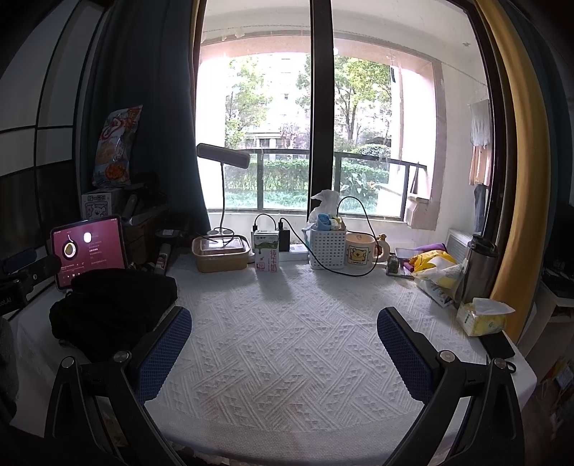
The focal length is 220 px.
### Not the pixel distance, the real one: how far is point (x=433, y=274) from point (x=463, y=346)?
Around 0.178m.

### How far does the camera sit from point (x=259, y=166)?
Looks like 2.045m.

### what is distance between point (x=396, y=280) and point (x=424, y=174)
About 2.005m, straight-line.

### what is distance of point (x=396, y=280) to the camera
The depth is 0.538m.

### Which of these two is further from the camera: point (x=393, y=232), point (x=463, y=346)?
Farther: point (x=393, y=232)

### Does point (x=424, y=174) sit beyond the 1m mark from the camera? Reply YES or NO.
YES

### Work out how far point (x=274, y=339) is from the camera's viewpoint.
The camera is 0.370m from point (x=274, y=339).

